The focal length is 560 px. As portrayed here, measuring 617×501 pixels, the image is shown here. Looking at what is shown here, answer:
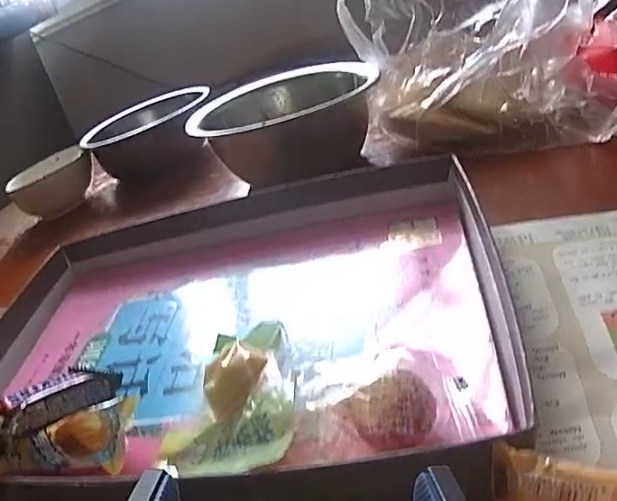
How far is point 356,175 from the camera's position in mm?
362

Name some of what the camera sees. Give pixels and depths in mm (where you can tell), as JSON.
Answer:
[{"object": "shallow grey box tray", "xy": [492, 295]}, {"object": "yellow-wrapped candy", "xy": [235, 374], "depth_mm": 220}]

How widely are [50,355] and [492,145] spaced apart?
36.5 cm

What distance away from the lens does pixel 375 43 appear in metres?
0.431

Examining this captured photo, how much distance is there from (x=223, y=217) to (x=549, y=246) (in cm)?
21.7

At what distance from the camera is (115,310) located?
35.3 cm

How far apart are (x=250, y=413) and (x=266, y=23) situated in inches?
51.65

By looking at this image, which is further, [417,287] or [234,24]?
[234,24]

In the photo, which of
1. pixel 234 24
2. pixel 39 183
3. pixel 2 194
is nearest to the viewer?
pixel 39 183

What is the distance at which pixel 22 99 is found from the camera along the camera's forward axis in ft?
4.069

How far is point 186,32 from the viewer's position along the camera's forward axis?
135.2 cm

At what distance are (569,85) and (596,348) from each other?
219mm

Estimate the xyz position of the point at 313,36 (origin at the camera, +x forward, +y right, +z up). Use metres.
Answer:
(1.354, 0.014, 0.555)

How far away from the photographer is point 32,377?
1.022 ft

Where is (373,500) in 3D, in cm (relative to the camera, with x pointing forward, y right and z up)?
(17.8, 2.3, -8.7)

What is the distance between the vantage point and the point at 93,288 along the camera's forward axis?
0.387m

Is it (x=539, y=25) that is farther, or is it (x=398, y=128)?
(x=398, y=128)

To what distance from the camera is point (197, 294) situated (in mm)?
340
